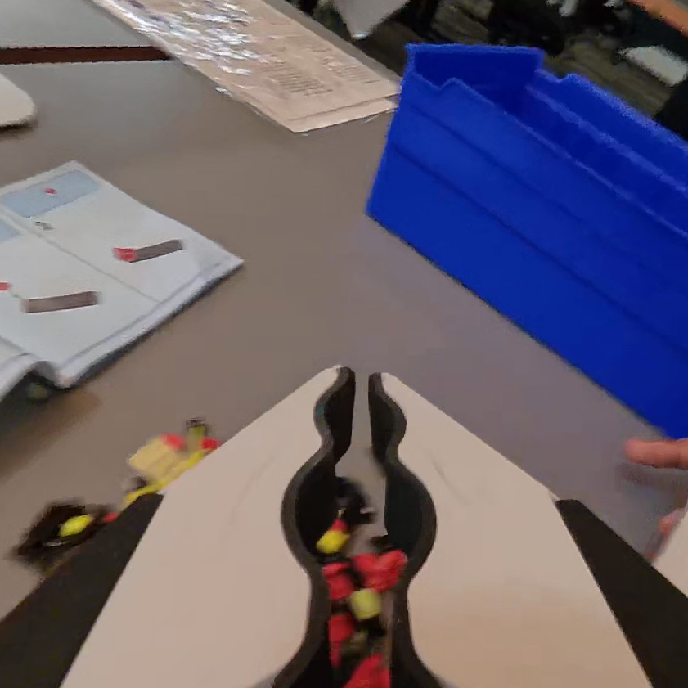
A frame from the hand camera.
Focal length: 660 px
Of point [442, 284] and point [556, 578], which is a longer way from the camera?
=> point [442, 284]
Straight-line distance, the laminated sheet at [207, 22] to the blue bin at [590, 227] in inches? Round it. Spell it out.
=> sixteen inches
Distance from camera: which is greater, the laminated sheet at [207, 22] or point [661, 281]?
=> the laminated sheet at [207, 22]
What is the distance between the camera and the blue bin at [590, 227] in inches? Round it. Spell it out.
=> fourteen inches
Range to point [230, 108] in inches? Round it. Spell it out.
=> twenty inches
How far away from the viewer does point [433, 180] sit in inches? Round it. Spell it out.
=> sixteen inches
From where the camera stands, is point [249, 69] or point [49, 214] closer?
=> point [49, 214]
